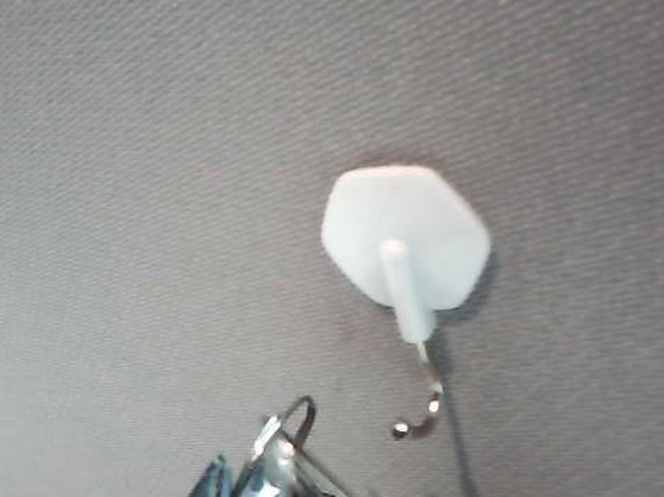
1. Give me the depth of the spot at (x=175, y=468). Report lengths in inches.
8.4 inches.
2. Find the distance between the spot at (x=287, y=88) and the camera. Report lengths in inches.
4.3 inches.
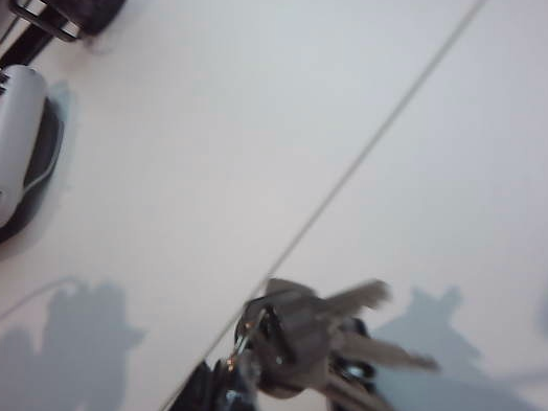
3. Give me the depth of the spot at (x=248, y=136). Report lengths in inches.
11.5 inches.
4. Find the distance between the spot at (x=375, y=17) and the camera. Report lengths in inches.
10.2 inches.
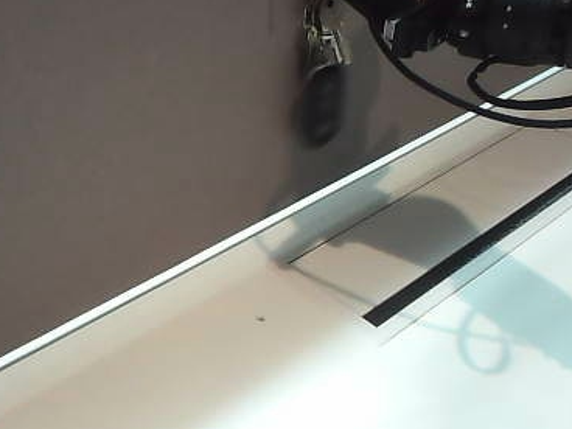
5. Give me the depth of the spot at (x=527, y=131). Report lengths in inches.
30.0 inches.
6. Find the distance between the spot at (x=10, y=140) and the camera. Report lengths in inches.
14.5 inches.
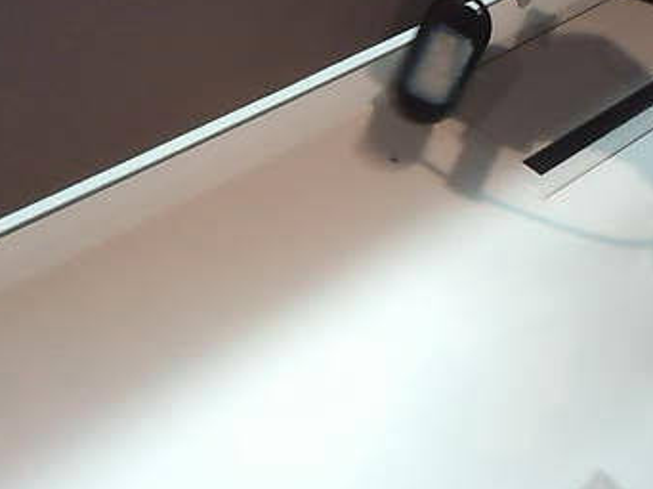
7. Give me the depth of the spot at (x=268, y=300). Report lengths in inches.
16.8 inches.
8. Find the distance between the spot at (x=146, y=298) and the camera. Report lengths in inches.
16.7 inches.
